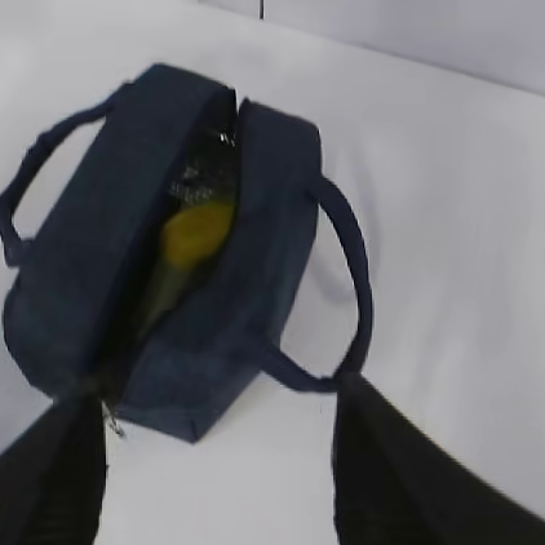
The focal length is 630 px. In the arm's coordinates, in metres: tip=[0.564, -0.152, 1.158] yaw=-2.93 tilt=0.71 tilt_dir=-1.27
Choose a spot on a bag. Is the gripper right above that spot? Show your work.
Bag: at (96, 277)
Spot straight below the gripper: (244, 455)
Offset right in the image ~ -0.077 m
Offset up in the image ~ 0.094 m
Image right, in the arm's axes = (cos(yaw), sin(yaw)) = (cos(-2.93), sin(-2.93)) = (-0.978, -0.210)
Image up, in the arm's axes = (-sin(yaw), cos(yaw)) = (0.210, -0.978)
Move = offset right * image right + offset up * image up = -0.077 * (-0.978, -0.210) + 0.094 * (0.210, -0.978) = (0.095, -0.076) m
Goal = tip + move = (0.564, -0.152) + (0.095, -0.076) = (0.659, -0.228) m
Distance to move = sqrt(0.095**2 + (-0.076)**2) = 0.122 m
Lined up (within 0.02 m)? 0.122 >= 0.02, so no
